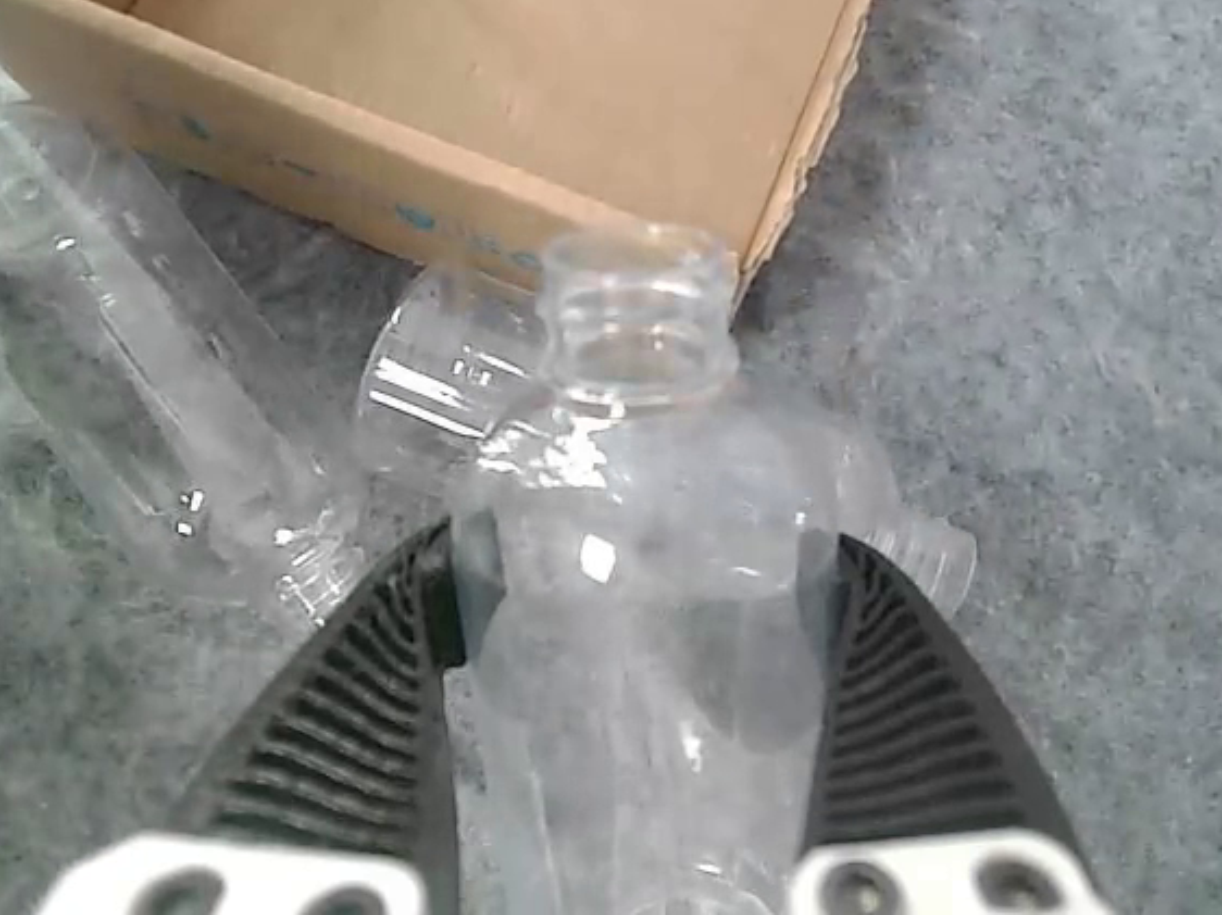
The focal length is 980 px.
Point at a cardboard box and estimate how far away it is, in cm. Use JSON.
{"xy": [246, 22], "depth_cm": 22.7}
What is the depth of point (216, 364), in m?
0.203
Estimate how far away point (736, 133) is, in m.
0.228
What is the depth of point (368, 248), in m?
0.213
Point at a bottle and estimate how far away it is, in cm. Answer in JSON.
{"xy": [646, 529], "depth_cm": 12.1}
